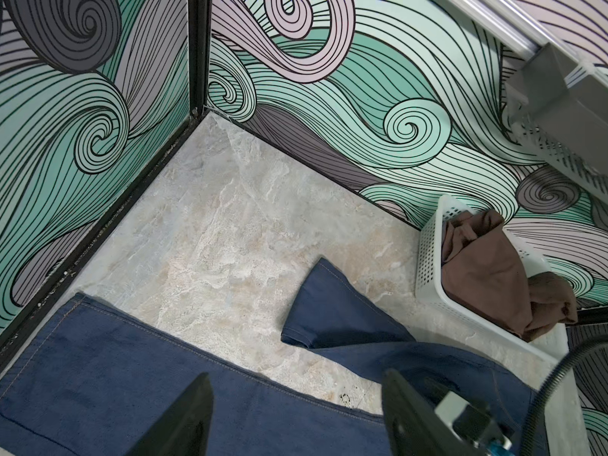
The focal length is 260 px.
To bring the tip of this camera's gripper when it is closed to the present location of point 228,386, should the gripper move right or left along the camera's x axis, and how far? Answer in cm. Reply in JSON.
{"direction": "left", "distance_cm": 11.3}

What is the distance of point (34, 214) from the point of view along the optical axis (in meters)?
0.326

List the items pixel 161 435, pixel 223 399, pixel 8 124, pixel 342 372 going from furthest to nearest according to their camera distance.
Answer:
pixel 342 372 > pixel 223 399 > pixel 8 124 > pixel 161 435

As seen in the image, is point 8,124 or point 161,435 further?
point 8,124

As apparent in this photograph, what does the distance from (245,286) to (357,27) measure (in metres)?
0.450

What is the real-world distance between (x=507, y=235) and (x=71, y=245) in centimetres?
90.8

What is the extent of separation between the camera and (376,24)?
413mm

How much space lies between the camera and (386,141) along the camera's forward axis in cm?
56.1

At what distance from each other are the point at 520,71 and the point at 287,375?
54.7cm

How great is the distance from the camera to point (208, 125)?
0.563 metres

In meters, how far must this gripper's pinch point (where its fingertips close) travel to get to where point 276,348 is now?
0.369

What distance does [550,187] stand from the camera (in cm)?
52.6

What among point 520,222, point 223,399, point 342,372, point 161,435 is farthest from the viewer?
point 520,222

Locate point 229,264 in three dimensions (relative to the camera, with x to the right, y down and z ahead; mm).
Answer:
(-136, 63, 459)

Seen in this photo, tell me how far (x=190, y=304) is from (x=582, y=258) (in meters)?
0.887

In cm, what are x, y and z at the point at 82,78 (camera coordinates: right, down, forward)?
(-27.5, -17.4, 31.3)

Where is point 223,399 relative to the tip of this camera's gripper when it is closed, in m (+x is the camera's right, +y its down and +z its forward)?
(-0.119, 0.188, 0.281)

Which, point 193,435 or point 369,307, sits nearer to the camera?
point 193,435

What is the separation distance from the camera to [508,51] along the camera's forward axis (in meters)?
0.388

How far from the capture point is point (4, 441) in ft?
0.925

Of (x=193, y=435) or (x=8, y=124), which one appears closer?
(x=193, y=435)

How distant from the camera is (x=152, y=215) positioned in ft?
1.457

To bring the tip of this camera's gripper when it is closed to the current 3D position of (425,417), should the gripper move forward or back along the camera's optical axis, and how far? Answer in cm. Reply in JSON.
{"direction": "back", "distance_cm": 2.5}

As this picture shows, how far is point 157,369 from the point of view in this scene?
361 mm

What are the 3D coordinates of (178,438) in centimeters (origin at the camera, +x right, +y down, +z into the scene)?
(-3.2, 5.0, 6.4)

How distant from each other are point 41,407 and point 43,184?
0.260 metres

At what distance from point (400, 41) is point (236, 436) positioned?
0.622m
